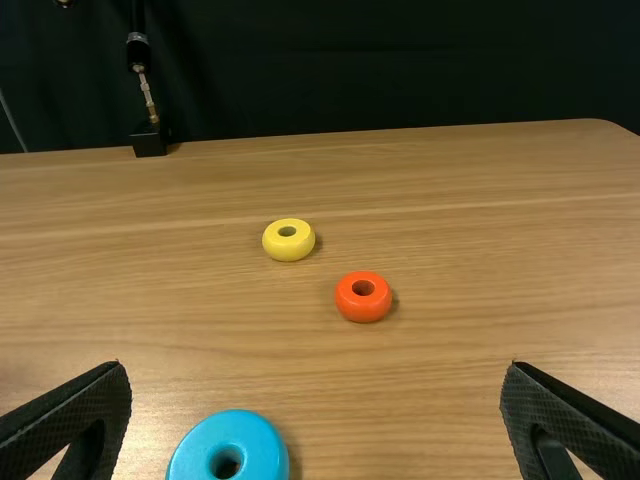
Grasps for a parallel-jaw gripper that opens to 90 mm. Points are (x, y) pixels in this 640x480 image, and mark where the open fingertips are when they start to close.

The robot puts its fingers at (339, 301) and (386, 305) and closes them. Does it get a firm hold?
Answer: No

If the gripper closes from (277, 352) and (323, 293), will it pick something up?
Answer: No

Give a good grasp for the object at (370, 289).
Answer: [[322, 301], [404, 305]]

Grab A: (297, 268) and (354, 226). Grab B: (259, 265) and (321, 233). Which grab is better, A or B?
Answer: B

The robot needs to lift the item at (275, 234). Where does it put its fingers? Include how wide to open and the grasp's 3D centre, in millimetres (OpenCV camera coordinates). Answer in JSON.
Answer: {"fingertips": [[251, 250], [326, 242]], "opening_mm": 70, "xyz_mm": [-23, 4, 366]}

